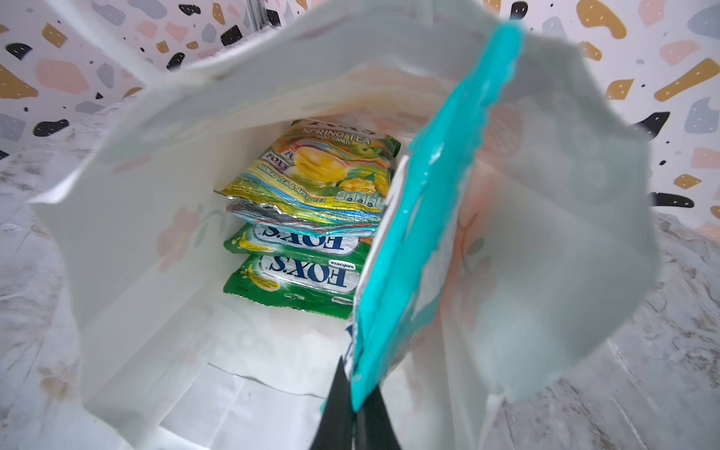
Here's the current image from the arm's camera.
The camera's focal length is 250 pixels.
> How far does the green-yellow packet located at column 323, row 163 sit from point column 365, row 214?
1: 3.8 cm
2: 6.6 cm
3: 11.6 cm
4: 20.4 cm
2: 6.6 cm
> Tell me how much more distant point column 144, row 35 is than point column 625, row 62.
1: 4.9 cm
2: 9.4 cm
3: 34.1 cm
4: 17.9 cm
4: 17.9 cm
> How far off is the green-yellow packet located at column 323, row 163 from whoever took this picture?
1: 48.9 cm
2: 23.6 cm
2: 23.6 cm
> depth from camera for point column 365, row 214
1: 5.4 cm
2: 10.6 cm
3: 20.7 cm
3: 20.7 cm
